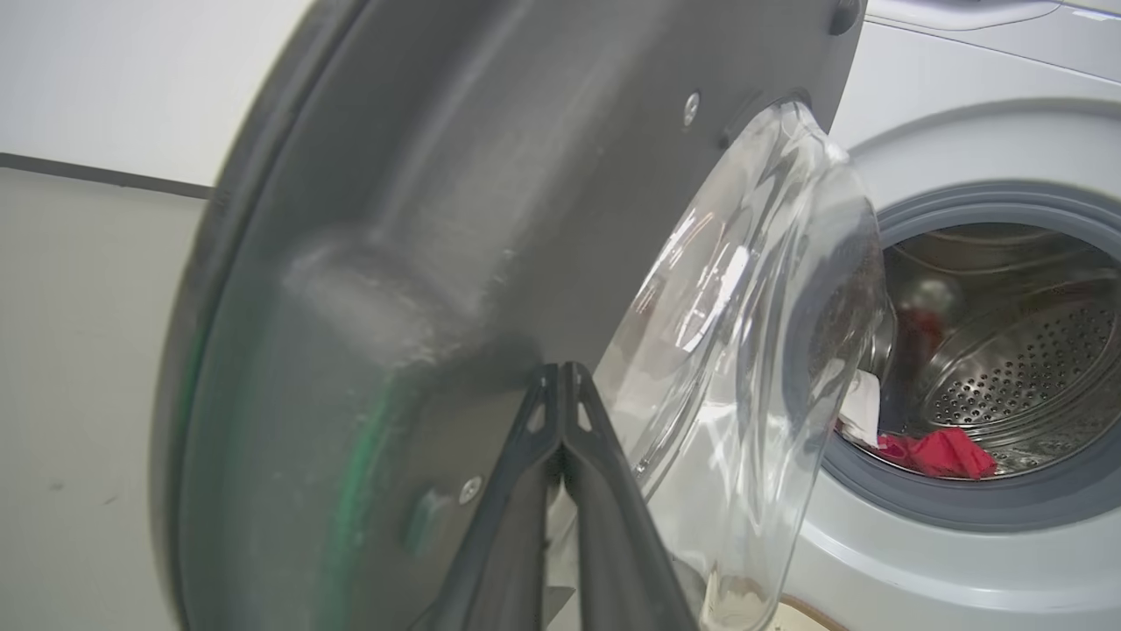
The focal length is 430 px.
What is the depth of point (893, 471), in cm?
47.0
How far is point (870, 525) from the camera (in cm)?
47.4
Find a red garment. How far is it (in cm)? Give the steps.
Position in the image: (943, 457)
Edge pixels: (936, 476), (939, 430)
Apparent size = √((939 - 936)² + (476 - 430)²) = 46 px
Real size ≈ 5.3 cm
Distance from the camera = focal length · real size / apparent size = 430 · 5.3 / 46 = 49.5 cm
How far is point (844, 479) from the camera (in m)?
0.479
